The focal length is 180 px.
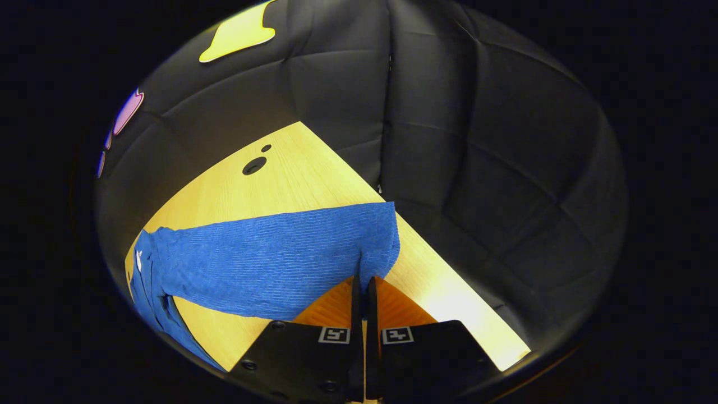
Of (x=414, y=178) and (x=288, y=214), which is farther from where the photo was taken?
(x=414, y=178)

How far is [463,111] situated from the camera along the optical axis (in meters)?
0.331

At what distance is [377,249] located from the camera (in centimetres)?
14.8

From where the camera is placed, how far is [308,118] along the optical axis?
401 millimetres

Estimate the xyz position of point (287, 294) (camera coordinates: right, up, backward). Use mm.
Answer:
(-63, -86, -129)

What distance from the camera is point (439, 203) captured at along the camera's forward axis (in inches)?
22.47

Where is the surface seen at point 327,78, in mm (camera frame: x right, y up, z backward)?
(-80, 352, -327)

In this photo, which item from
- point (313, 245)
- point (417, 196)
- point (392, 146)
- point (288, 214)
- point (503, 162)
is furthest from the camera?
point (417, 196)

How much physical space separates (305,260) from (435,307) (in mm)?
120

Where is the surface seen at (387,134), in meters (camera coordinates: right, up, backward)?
(0.086, 0.257, -0.524)

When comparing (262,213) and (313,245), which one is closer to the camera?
(313,245)

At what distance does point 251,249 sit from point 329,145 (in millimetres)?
425

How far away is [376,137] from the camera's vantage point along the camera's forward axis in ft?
1.850

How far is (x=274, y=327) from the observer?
60 mm

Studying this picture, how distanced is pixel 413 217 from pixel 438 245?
16.3 centimetres

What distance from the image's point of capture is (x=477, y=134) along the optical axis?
337 millimetres

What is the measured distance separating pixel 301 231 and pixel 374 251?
76mm

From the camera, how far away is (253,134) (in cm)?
35.3

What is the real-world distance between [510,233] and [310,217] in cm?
51.8

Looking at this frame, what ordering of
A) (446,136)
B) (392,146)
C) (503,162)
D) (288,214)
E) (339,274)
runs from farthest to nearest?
(392,146)
(446,136)
(503,162)
(288,214)
(339,274)

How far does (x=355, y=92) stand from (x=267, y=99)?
0.231 meters

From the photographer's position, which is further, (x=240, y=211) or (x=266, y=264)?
(x=240, y=211)

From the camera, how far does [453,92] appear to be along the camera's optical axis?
0.309m
